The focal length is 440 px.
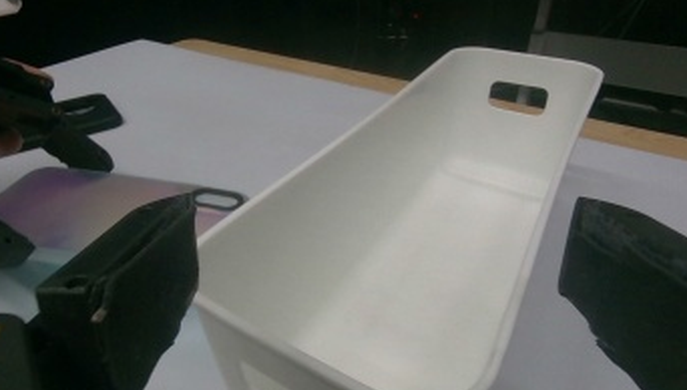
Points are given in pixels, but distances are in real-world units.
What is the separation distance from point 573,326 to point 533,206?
10.0 centimetres

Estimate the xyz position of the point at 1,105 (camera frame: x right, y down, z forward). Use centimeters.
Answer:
(-19.5, -5.1, 24.2)

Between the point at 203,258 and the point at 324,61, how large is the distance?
1648 mm

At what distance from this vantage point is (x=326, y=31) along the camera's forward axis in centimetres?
163.1

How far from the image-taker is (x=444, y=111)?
0.33 m

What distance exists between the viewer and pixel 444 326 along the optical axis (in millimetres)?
233

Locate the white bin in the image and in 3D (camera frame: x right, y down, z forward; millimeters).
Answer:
(410, 256), at (42, 39, 277)

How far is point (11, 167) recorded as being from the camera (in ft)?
1.21

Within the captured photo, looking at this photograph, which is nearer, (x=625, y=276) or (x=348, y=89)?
(x=625, y=276)

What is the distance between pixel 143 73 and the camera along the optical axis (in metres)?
0.56

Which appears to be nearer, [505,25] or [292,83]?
[292,83]

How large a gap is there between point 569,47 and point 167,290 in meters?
1.80

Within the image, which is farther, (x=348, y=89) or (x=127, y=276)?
(x=348, y=89)

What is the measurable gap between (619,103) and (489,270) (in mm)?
2054

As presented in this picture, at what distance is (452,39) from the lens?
1.93 metres

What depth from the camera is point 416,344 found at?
22.5 cm

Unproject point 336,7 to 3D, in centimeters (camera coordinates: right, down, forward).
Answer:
(-2.5, -67.5, 156.3)

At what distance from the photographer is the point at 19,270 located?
0.24 metres
